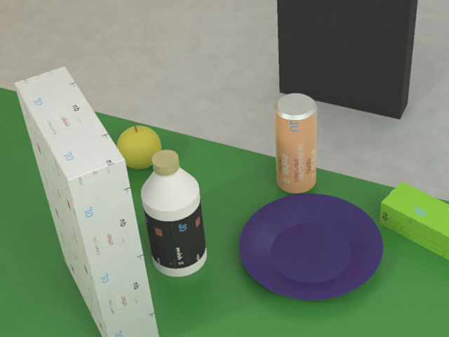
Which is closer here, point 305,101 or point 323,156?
point 305,101

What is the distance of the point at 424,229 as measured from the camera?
104.4 cm

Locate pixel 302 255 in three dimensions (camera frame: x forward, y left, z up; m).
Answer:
(1.062, -0.097, -0.107)

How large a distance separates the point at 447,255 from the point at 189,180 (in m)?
0.329

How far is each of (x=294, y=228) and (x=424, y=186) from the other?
4.808ft

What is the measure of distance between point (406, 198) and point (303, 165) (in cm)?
13.7

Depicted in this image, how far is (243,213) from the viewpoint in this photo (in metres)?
1.127

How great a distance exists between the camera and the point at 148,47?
3092mm

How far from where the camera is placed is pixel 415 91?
9.196 feet

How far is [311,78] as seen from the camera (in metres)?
2.743

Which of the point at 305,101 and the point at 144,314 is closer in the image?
the point at 144,314

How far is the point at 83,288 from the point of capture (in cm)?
100.1

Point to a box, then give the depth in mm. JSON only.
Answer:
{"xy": [89, 203], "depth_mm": 809}

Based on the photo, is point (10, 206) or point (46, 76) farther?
point (10, 206)

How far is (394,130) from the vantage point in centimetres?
266.6

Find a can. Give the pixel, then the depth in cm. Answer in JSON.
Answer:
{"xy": [295, 142], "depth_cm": 108.2}

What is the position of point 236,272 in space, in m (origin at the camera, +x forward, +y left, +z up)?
(1.053, -0.014, -0.128)

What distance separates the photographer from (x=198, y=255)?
1.046m

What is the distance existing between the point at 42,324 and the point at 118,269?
0.188 metres
